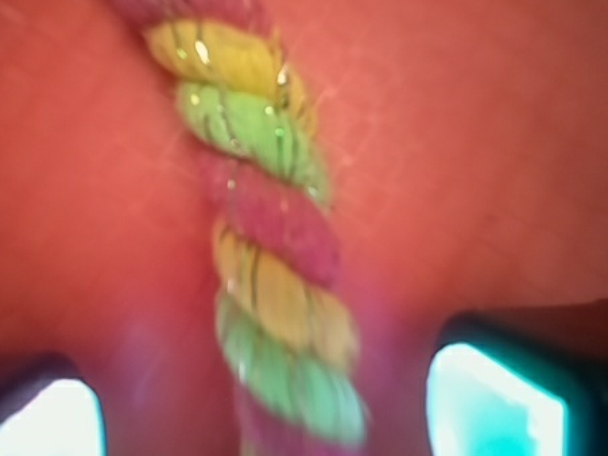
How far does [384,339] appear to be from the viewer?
72 mm

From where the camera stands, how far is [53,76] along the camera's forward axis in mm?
64

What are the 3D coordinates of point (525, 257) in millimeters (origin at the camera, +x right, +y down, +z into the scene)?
(37, 5, 75)

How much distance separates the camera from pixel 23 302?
0.211 feet

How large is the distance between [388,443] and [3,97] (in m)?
0.082

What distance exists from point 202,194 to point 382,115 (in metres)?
0.031

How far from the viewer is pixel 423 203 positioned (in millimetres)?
72

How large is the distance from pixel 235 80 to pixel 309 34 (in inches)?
0.64

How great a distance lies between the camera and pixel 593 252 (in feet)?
0.253

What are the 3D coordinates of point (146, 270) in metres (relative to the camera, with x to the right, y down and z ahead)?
(-0.024, 0.007, 0.067)

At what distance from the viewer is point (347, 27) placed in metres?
0.070

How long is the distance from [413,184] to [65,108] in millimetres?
56

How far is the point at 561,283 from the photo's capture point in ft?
0.251

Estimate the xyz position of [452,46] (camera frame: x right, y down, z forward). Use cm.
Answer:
(2.4, -3.0, 7.2)

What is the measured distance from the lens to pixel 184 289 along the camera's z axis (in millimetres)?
68

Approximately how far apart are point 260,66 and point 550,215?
0.053 meters

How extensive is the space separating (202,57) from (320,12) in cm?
2.2

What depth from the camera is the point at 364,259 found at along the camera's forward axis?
0.071 m
